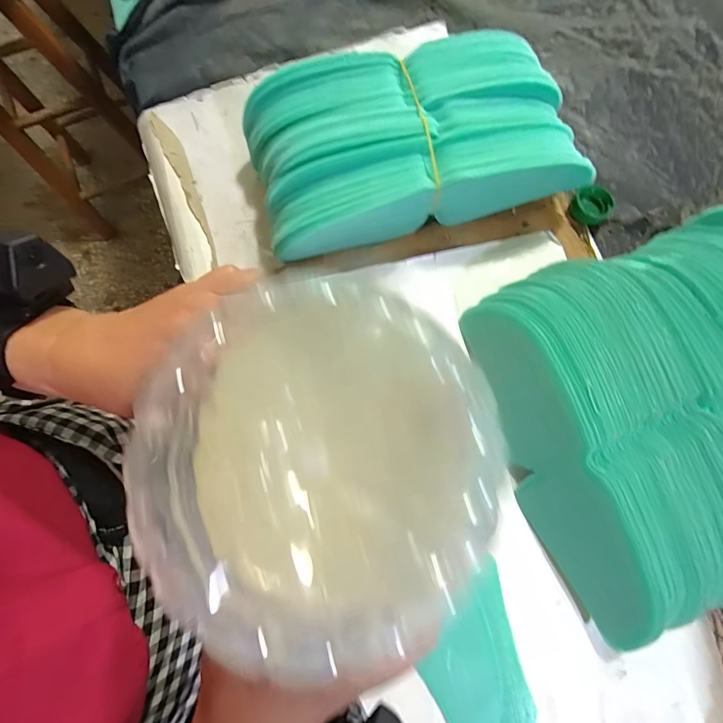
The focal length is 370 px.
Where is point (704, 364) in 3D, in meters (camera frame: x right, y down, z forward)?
(0.217, 0.002, 0.237)

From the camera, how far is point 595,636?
25.9 cm

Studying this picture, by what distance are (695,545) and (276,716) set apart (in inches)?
9.77

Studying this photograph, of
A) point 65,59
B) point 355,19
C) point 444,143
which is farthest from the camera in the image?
point 65,59

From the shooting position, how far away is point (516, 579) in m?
0.266

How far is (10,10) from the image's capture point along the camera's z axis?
1.971ft

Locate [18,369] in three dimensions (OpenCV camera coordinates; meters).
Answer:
(-0.195, 0.004, 0.212)

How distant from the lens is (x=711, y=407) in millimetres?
232

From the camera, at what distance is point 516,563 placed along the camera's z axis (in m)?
0.267

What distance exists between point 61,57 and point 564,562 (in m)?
1.087

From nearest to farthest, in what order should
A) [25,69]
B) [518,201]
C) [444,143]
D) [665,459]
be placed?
[665,459]
[444,143]
[518,201]
[25,69]

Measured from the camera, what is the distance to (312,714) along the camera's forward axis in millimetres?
138

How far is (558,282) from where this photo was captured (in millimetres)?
257

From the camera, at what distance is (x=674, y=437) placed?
0.231m

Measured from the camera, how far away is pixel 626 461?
0.760ft

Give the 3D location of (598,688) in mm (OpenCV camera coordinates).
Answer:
(159, 220, 251)

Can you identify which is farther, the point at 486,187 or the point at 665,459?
the point at 486,187

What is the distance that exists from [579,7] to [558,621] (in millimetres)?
513

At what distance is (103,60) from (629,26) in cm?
107.1

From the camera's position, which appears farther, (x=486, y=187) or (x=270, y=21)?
(x=270, y=21)

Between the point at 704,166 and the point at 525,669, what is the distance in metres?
0.431

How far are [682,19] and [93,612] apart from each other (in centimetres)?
64.1
